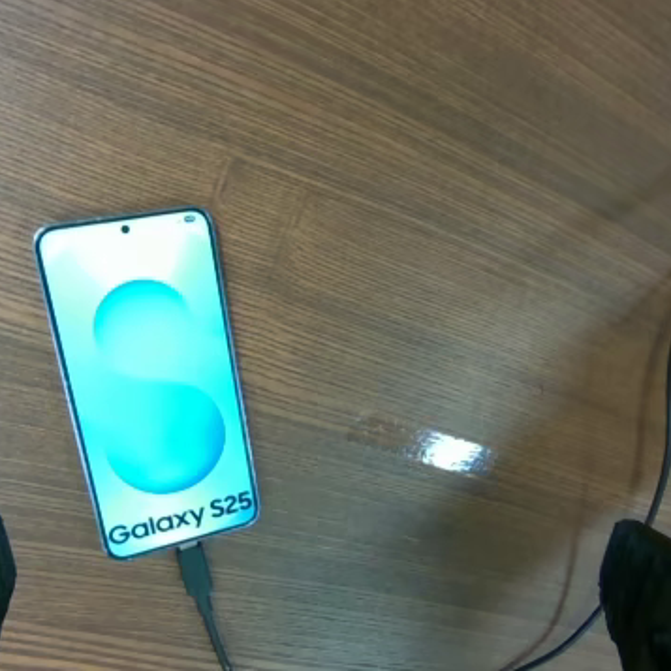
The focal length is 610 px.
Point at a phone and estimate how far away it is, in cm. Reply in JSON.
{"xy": [132, 267], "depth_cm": 24.7}
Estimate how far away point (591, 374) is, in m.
0.350
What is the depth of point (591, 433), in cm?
35.7
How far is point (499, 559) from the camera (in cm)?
34.8
